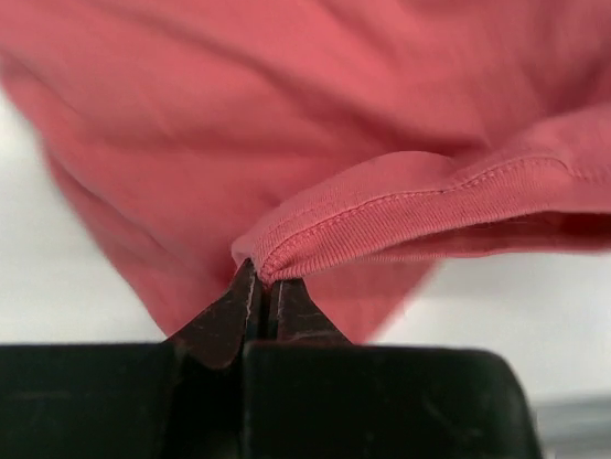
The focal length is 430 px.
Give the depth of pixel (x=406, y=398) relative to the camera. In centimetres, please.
3.3
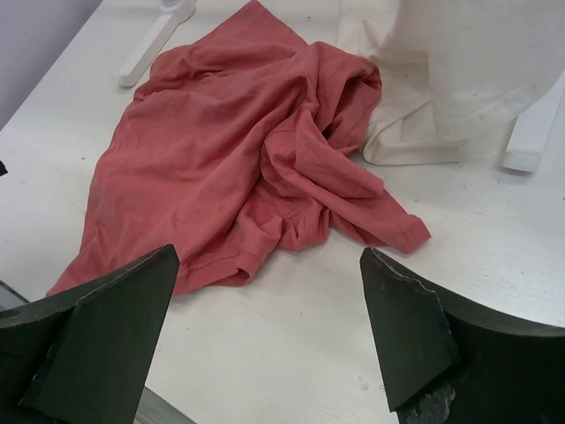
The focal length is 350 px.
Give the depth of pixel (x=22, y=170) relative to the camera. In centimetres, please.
57.7
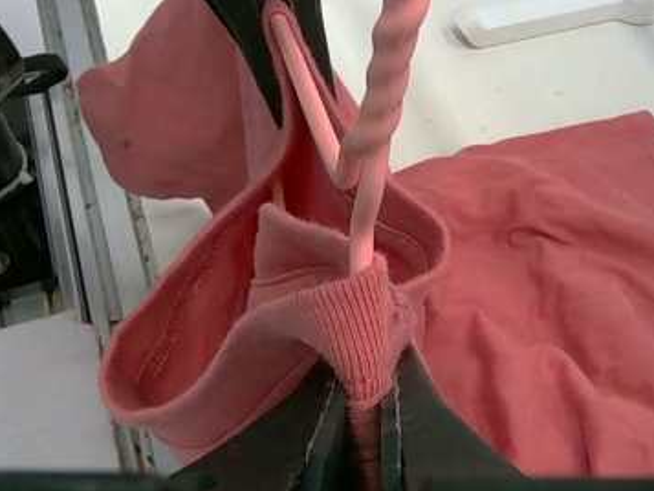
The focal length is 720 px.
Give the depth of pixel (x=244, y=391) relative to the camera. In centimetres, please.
14.9
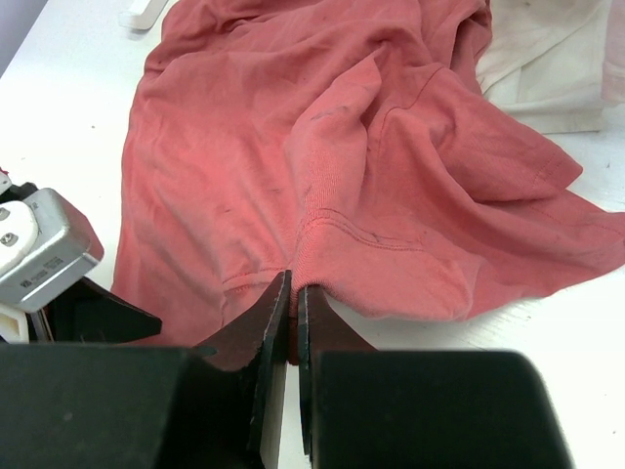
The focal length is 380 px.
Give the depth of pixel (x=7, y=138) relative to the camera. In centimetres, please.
53.3
